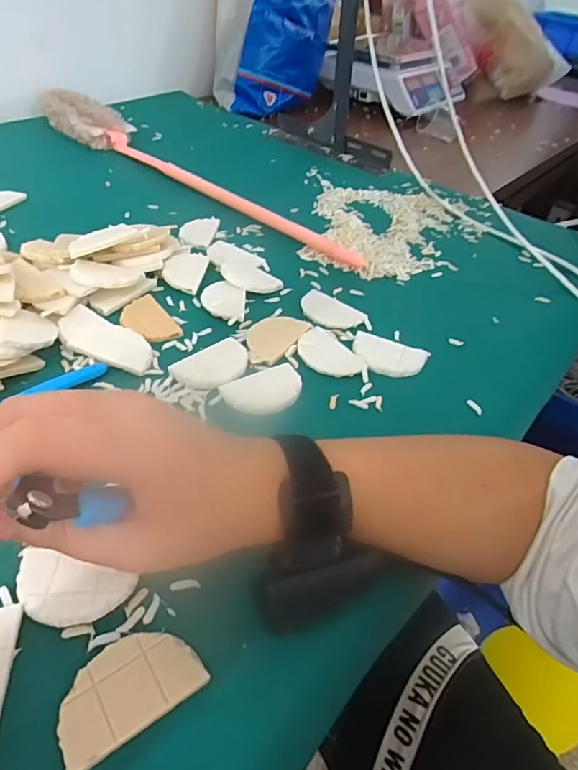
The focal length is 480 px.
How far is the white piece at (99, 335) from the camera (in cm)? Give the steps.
Edge pixels: (59, 319), (150, 366)
Actual size ≈ 9.0 cm
Size in pixels = √((150 - 59)² + (366 - 319)²) = 102 px
Distance from the camera = focal length × actual size / size in pixels = 480 × 9.0 / 102 = 42.4 cm
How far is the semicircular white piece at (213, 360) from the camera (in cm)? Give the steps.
Edge pixels: (176, 381), (245, 349)
Actual size ≈ 6.6 cm
Size in pixels = √((245 - 176)² + (381 - 349)²) = 76 px
Distance from the camera = focal length × actual size / size in pixels = 480 × 6.6 / 76 = 41.7 cm
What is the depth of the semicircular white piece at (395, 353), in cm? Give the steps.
Edge pixels: (352, 347), (422, 368)
Actual size ≈ 6.8 cm
Size in pixels = √((422 - 352)² + (368 - 347)²) = 73 px
Distance from the camera = focal length × actual size / size in pixels = 480 × 6.8 / 73 = 44.7 cm
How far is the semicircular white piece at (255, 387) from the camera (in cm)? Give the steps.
Edge pixels: (226, 404), (300, 376)
Actual size ≈ 6.6 cm
Size in pixels = √((300 - 226)² + (404 - 376)²) = 79 px
Distance from the camera = focal length × actual size / size in pixels = 480 × 6.6 / 79 = 40.1 cm
